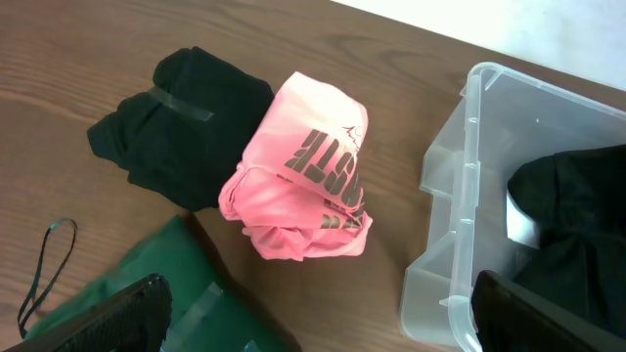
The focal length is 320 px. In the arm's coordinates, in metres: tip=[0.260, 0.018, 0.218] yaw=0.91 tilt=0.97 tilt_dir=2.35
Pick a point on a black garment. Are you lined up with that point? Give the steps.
Black garment: at (174, 136)
Where the gripper would land, going straight down: (268, 327)
Error right in the picture ≈ -0.106 m
Error up in the picture ≈ 0.166 m
Picture right, in the arm's axes = (cos(yaw), sin(yaw)) = (cos(0.91), sin(0.91)) = (0.614, 0.790)
Picture up, in the arm's axes = (-sin(yaw), cos(yaw)) = (-0.790, 0.614)
Move = error right · picture right + error up · picture up = -0.106 · (0.614, 0.790) + 0.166 · (-0.790, 0.614) = (-0.196, 0.018) m
Target = tip + move = (0.260, 0.018) + (-0.196, 0.018) = (0.064, 0.036) m
Length of the move = √((-0.196)² + 0.018²) = 0.197 m
Lined up (within 0.02 m)? 0.197 ≥ 0.02, so no
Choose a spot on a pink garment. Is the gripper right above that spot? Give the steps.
Pink garment: at (291, 192)
Where the gripper would land, going straight down: (268, 327)
Error right in the picture ≈ 0.013 m
Error up in the picture ≈ 0.119 m
Picture right, in the arm's axes = (cos(yaw), sin(yaw)) = (cos(0.91), sin(0.91)) = (0.614, 0.790)
Picture up, in the arm's axes = (-sin(yaw), cos(yaw)) = (-0.790, 0.614)
Move = error right · picture right + error up · picture up = 0.013 · (0.614, 0.790) + 0.119 · (-0.790, 0.614) = (-0.086, 0.083) m
Target = tip + move = (0.260, 0.018) + (-0.086, 0.083) = (0.174, 0.101) m
Length of the move = √((-0.086)² + 0.083²) = 0.120 m
Lined up (within 0.02 m)? 0.120 ≥ 0.02, so no
